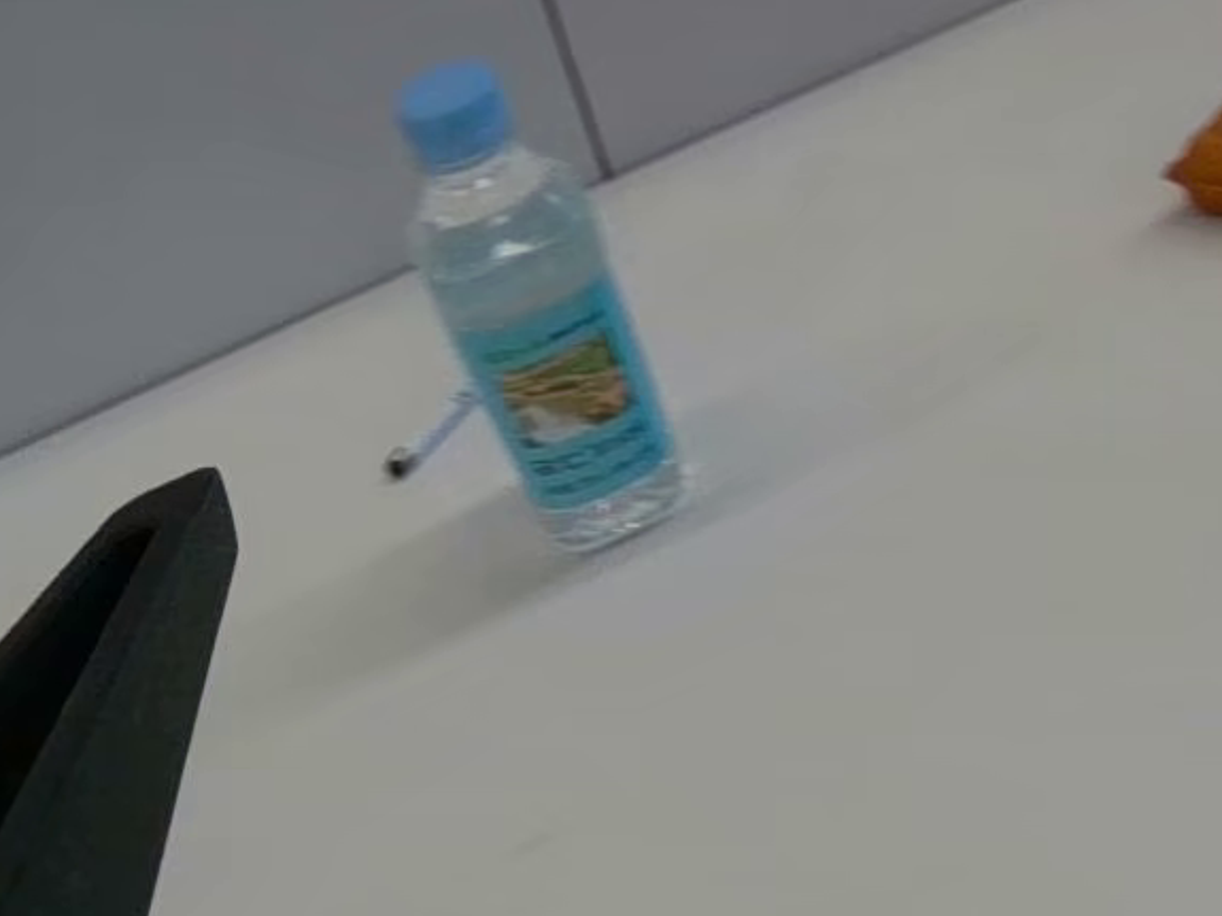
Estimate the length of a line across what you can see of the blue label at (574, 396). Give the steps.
True size ≈ 5.3 cm
Edge pixels: (499, 427), (644, 368)
Size in the image = √((644 - 499)² + (427 - 368)²) = 157 px
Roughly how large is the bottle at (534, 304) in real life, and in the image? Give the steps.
True size ≈ 17.4 cm
Edge pixels: (427, 72), (639, 529)
Size in the image = √((639 - 427)² + (529 - 72)²) = 504 px
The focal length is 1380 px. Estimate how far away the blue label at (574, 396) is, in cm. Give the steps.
Distance from the camera = focal length · true size / size in the image = 1380 · 5.3 / 157 = 46.6 cm
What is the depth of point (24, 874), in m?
0.08
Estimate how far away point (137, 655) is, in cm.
9.6
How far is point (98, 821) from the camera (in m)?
0.09
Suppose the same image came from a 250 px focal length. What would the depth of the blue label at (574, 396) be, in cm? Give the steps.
Distance from the camera = focal length · true size / size in the image = 250 · 5.3 / 157 = 8.4 cm
